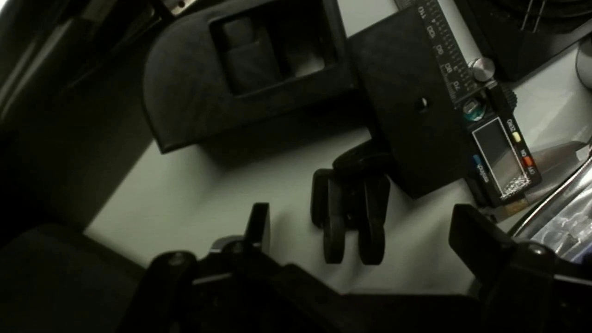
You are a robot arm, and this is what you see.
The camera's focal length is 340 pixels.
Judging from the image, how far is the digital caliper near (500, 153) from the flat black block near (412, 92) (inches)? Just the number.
2.6

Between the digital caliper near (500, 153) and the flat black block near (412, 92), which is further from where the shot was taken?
digital caliper

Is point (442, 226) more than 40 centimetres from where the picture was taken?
no

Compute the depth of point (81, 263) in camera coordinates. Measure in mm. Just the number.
166

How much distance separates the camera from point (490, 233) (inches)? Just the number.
5.1

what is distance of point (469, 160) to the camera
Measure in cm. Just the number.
14.7

